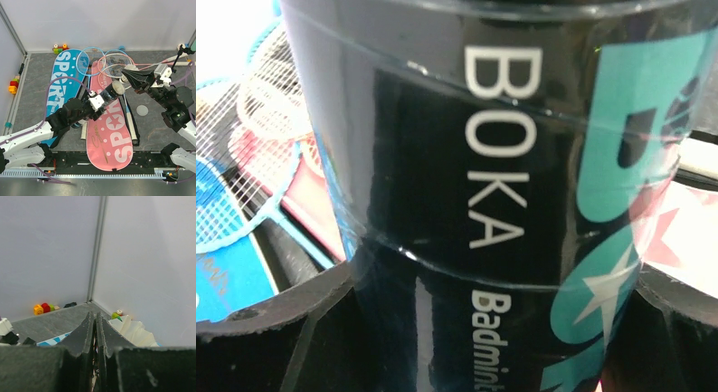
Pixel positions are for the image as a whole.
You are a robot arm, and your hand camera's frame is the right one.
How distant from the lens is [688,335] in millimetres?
61

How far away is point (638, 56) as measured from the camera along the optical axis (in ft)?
0.155

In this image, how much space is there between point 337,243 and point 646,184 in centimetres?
35.2

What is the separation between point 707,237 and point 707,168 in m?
0.057

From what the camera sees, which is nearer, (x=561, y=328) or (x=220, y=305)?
(x=561, y=328)

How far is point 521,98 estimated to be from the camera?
49mm

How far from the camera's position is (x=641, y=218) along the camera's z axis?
0.217ft

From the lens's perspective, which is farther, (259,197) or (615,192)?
(259,197)

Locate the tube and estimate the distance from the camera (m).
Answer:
(499, 152), 0.053 m

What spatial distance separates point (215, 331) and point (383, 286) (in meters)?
0.027

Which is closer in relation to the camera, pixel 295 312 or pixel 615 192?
pixel 615 192

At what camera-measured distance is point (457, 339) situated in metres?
0.075

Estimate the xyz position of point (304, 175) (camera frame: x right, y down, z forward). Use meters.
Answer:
(-0.154, -0.021, 0.417)

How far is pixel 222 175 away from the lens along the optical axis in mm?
455

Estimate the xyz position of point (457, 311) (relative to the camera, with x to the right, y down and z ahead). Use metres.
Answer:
(0.000, 0.021, 0.071)

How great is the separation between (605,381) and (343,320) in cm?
7.4

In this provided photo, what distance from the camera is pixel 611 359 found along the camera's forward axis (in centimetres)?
10.3

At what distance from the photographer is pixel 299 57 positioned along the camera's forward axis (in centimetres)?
6.2
